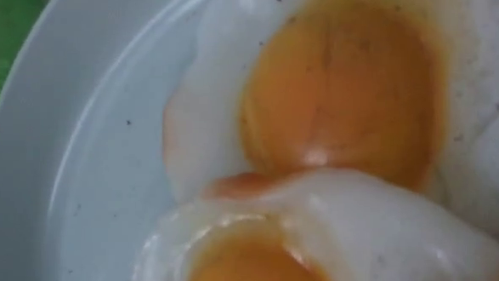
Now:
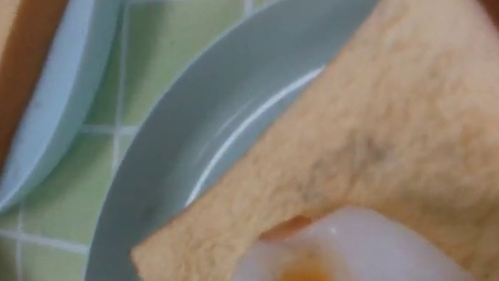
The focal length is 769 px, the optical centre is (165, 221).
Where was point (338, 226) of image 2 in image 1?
moved
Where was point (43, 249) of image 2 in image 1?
out of view
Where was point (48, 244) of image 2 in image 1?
out of view
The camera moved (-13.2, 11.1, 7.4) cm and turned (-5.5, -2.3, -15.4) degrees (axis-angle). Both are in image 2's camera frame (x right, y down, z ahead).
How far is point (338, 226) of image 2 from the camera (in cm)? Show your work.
Same point in image 1: it moved, so can't triangulate
Estimated depth ≈ 14.3 cm
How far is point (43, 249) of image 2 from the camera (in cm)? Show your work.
Same point in image 1: out of view, so can't triangulate
Estimated depth ≈ 28.3 cm
